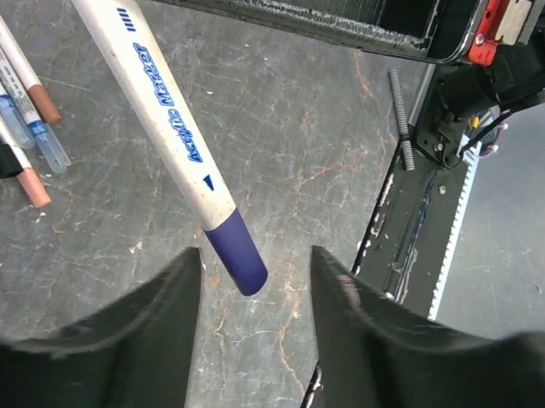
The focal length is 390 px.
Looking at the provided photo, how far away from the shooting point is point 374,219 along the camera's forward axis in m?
0.454

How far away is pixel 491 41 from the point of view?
0.089 metres

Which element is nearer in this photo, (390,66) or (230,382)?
(230,382)

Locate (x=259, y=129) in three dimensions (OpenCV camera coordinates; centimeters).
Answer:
(-1.3, -7.7, 40.1)

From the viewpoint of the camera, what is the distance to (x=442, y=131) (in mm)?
515

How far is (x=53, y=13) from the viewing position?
326mm

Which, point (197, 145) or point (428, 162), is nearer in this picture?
point (197, 145)

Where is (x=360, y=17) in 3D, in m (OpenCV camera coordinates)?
(0.021, -0.045, 0.094)

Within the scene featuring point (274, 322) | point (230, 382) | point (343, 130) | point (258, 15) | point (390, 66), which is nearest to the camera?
point (258, 15)

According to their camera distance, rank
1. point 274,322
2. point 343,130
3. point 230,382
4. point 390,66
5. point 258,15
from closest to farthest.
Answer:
point 258,15, point 230,382, point 274,322, point 343,130, point 390,66

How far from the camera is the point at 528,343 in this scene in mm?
34

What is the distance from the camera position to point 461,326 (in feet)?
1.599

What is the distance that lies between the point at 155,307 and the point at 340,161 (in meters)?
0.377

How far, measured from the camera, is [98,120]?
0.330m

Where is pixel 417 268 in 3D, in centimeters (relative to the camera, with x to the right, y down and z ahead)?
(17.1, 7.7, 46.9)

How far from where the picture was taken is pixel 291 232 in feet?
1.312

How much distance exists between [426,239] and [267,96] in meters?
0.259

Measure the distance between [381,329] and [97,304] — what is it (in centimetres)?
29.1

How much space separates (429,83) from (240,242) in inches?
19.58

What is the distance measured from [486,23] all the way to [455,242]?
0.468m

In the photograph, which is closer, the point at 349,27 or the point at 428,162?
the point at 349,27

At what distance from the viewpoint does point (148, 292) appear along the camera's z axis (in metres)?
0.096

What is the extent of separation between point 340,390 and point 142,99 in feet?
0.276
